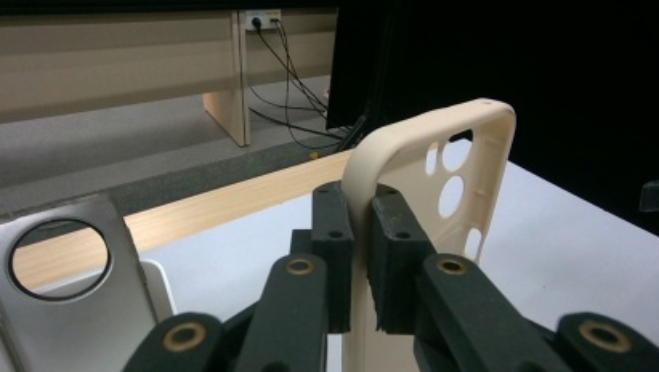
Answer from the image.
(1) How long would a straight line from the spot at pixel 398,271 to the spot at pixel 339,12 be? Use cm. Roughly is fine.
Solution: I get 148 centimetres.
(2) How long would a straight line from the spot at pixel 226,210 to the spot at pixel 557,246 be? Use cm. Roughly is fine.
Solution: I get 43 centimetres.
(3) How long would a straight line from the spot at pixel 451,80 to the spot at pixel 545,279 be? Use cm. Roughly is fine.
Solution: I get 102 centimetres.
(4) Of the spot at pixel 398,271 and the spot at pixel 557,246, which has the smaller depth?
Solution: I'd say the spot at pixel 398,271.
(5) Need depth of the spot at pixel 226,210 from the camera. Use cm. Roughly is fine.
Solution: Roughly 48 centimetres from the viewpoint.
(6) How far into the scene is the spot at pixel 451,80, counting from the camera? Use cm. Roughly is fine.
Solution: Roughly 127 centimetres.
